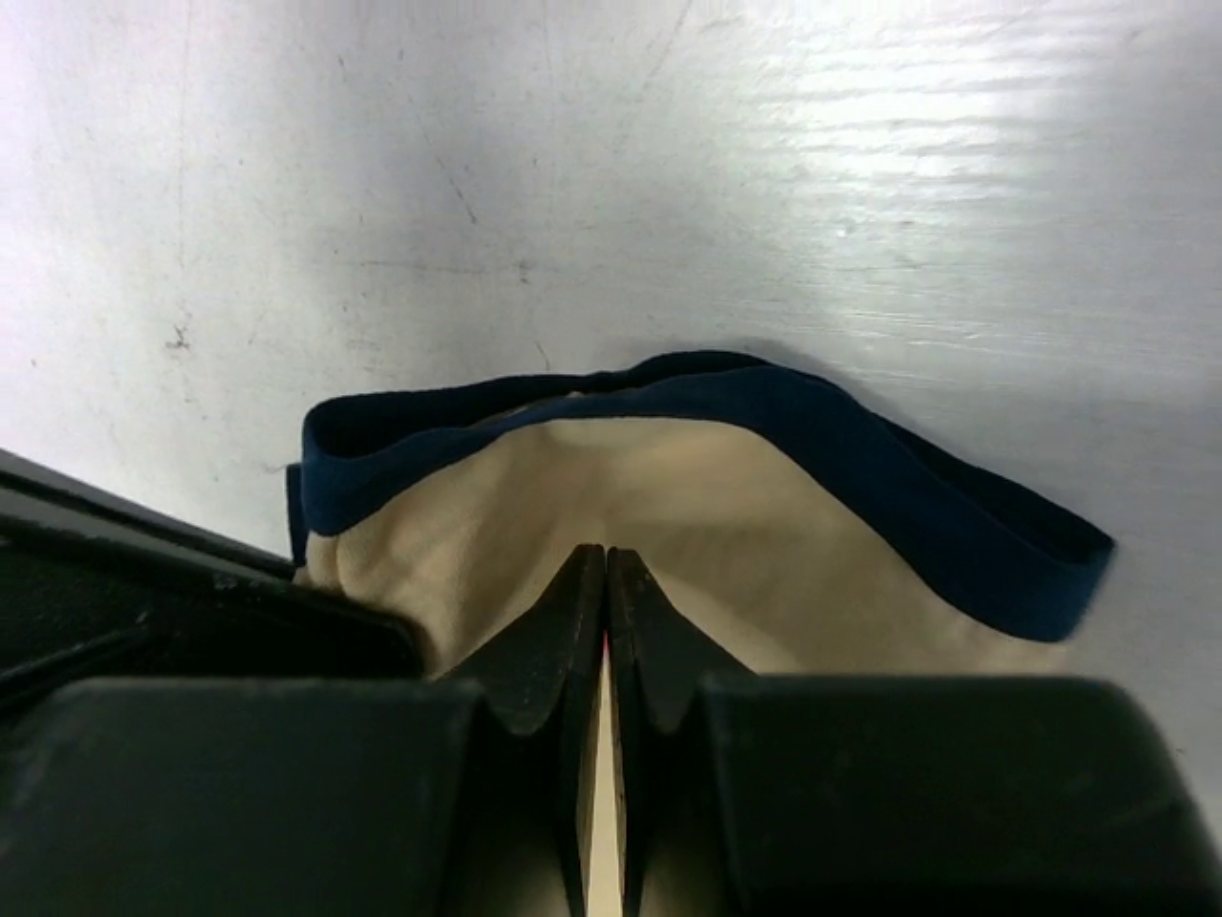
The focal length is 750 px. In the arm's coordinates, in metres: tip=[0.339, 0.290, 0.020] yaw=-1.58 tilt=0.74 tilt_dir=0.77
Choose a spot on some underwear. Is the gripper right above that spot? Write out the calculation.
Underwear: at (764, 526)
Where the gripper would land: (631, 522)
Offset right in the image ≈ 0.032 m
Offset up in the image ≈ 0.009 m
Image right, in the arm's axes = (cos(yaw), sin(yaw)) = (cos(-1.58), sin(-1.58)) = (-0.009, -1.000)
Image up, in the arm's axes = (-sin(yaw), cos(yaw)) = (1.000, -0.009)
Move = offset right · image right + offset up · image up = 0.032 · (-0.009, -1.000) + 0.009 · (1.000, -0.009) = (0.009, -0.032) m
Goal = tip + move = (0.339, 0.290) + (0.009, -0.032) = (0.348, 0.258) m
Distance to move = √(0.009² + (-0.032)²) = 0.033 m
Lined up (within 0.02 m)? 0.033 ≥ 0.02, so no
